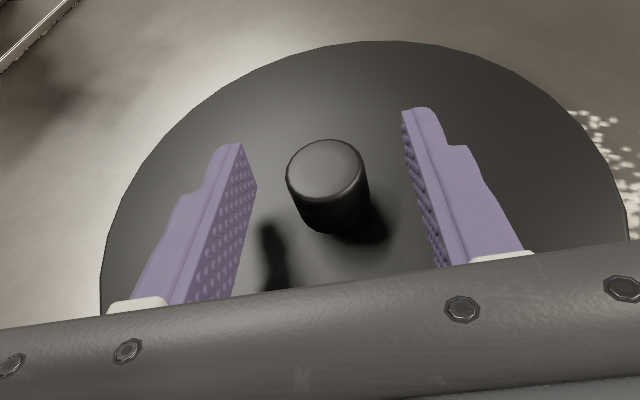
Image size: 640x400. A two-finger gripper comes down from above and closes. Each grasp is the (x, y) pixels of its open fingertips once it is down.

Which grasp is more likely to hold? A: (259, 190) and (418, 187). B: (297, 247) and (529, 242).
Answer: A

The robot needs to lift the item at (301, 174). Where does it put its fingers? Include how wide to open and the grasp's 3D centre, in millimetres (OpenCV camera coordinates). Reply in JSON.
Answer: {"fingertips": [[269, 216], [398, 174]], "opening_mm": 50, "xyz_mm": [5, -2, 158]}

